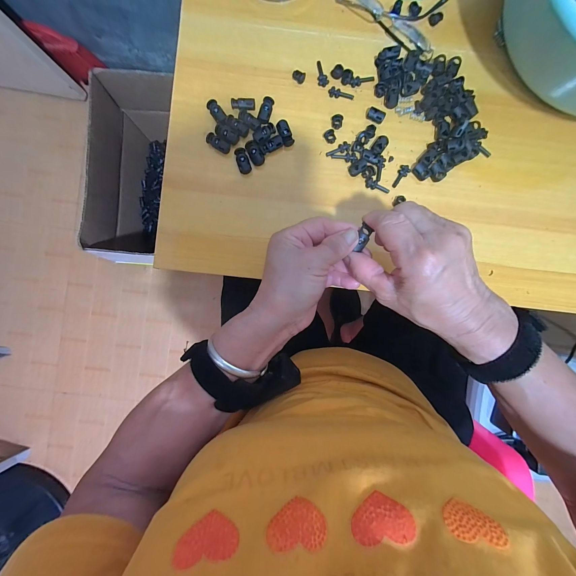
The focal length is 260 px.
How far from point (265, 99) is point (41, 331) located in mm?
978

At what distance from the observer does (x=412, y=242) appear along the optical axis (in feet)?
0.604

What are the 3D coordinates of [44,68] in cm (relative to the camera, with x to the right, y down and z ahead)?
(-68.8, -61.9, 73.4)

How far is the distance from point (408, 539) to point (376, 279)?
160 mm

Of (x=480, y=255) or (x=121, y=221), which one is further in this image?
(x=121, y=221)

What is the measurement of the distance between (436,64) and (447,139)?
0.295 feet

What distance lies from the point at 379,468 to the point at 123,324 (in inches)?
34.20

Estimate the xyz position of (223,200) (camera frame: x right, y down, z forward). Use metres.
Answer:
(-0.075, -0.102, 0.304)

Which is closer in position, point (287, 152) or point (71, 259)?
point (287, 152)

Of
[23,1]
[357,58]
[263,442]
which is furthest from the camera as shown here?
[23,1]

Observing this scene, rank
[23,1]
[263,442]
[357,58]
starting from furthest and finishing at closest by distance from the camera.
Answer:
[23,1]
[357,58]
[263,442]

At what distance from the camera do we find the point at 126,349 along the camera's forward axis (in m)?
0.810

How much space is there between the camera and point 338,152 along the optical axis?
30.8 centimetres

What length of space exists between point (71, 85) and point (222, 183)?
888mm

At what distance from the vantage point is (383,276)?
0.216m

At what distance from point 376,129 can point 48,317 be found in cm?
103.5

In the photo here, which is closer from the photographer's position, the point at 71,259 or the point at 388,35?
the point at 388,35

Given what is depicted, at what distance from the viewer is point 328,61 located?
0.306 meters

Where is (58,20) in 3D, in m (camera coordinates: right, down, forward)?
(-0.595, -0.695, 0.674)

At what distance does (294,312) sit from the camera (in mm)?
205

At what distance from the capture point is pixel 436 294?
18.8 centimetres

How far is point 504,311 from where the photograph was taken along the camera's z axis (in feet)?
0.660

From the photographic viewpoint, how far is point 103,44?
2.359 feet
